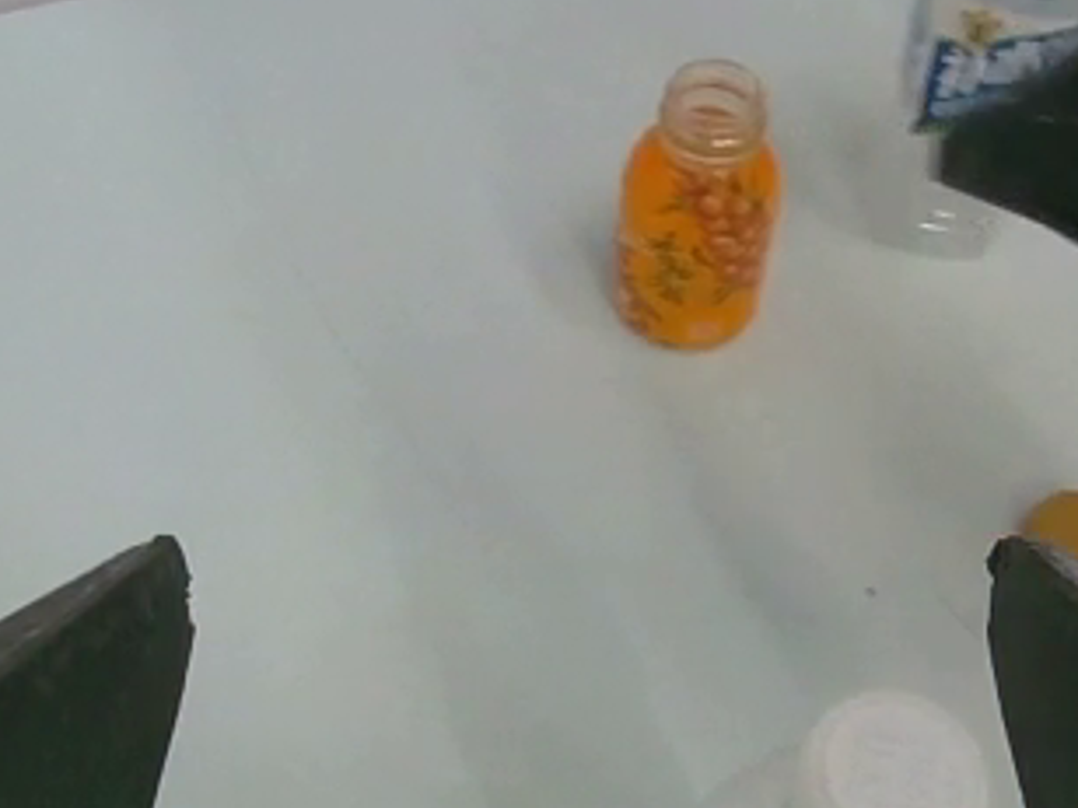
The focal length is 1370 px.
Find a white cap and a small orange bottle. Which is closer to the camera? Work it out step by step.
White cap: at (890, 767), depth ≈ 23.4 cm
Small orange bottle: at (705, 166), depth ≈ 50.6 cm
Comparison: 23.4 < 50.6
Answer: white cap
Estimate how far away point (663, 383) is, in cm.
56.5
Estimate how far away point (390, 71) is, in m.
0.672
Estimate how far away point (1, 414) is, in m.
0.532
